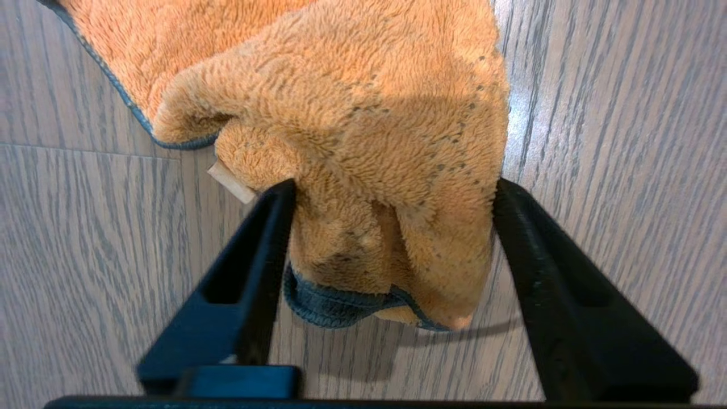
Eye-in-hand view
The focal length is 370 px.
Q: How far off is the point at (598, 292) from whoever took this picture? A rough figure will do.
A: That's 3 inches.
Q: Can you see whether the point at (13, 157) or the point at (183, 27) is farther from the camera?
A: Probably the point at (13, 157).
Q: Determine whether the point at (484, 346) is positioned at a distance of less than 5.2 inches from the camera. True or false?
A: false
Q: what is distance between the point at (13, 157) and the point at (544, 28)
A rough figure will do.
A: About 10 inches, straight-line.
Q: Let me know the depth of the point at (639, 204). A rough figure will do.
A: Somewhere near 6 inches.
Q: Give me the depth of the point at (544, 28). A rough figure will do.
A: About 6 inches.
